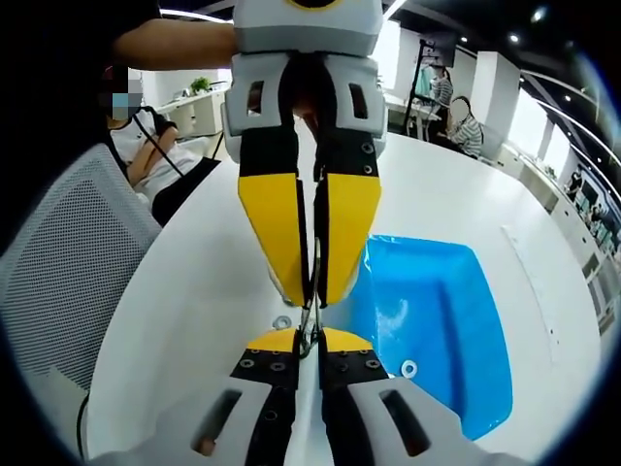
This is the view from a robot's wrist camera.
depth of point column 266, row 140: 0.071 m
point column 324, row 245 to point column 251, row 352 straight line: 0.056 m
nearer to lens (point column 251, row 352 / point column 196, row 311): Point column 251, row 352
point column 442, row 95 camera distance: 1.258 m
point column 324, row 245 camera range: 0.072 m
